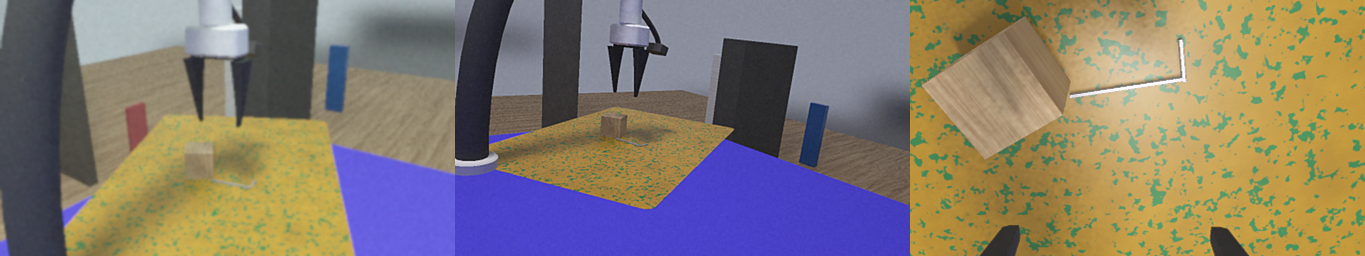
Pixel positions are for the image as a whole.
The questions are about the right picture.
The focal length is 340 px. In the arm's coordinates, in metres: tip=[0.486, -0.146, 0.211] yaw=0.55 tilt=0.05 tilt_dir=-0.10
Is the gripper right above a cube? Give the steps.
Cube: at (1002, 89)
Where the gripper would land: (1108, 101)
Offset right in the picture ≈ -0.057 m
Offset up in the picture ≈ 0.030 m
Picture right, in the arm's axes = (cos(yaw), sin(yaw)) = (cos(0.55), sin(0.55)) = (0.853, 0.523)
Picture up, in the arm's axes = (-sin(yaw), cos(yaw)) = (-0.523, 0.853)
Move = offset right × picture right + offset up × picture up = -0.057 × (0.853, 0.523) + 0.030 × (-0.523, 0.853) = (-0.064, -0.004) m
New position = tip + move = (0.486, -0.146) + (-0.064, -0.004) = (0.422, -0.150) m
Length of the move = √((-0.064)² + (-0.004)²) = 0.064 m
Lined up (within 0.02 m)? 0.064 ≥ 0.02, so no
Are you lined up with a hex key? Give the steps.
Hex key: at (1142, 84)
Where the gripper would land: (1108, 101)
Offset right in the picture ≈ 0.024 m
Offset up in the picture ≈ 0.014 m
Picture right, in the arm's axes = (cos(yaw), sin(yaw)) = (cos(0.55), sin(0.55)) = (0.853, 0.523)
Picture up, in the arm's axes = (-sin(yaw), cos(yaw)) = (-0.523, 0.853)
Move = offset right × picture right + offset up × picture up = 0.024 × (0.853, 0.523) + 0.014 × (-0.523, 0.853) = (0.013, 0.024) m
New position = tip + move = (0.486, -0.146) + (0.013, 0.024) = (0.499, -0.122) m
Length of the move = √(0.013² + 0.024²) = 0.027 m
Lined up (within 0.02 m)? 0.027 ≥ 0.02, so no
